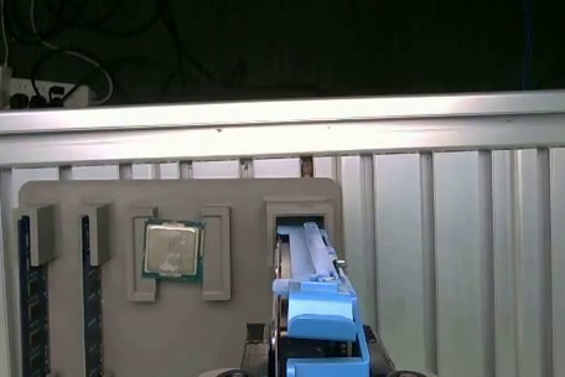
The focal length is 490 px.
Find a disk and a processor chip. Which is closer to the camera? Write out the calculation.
Disk: pixel (320, 344), depth ≈ 13.2 cm
Processor chip: pixel (170, 251), depth ≈ 30.4 cm
Comparison: 13.2 < 30.4
Closer: disk
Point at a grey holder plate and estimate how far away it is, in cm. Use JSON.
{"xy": [236, 335], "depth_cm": 31.7}
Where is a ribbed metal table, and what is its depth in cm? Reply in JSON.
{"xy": [509, 262], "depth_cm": 33.2}
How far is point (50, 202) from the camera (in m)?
0.312
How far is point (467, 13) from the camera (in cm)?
117.2
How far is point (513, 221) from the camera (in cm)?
33.1
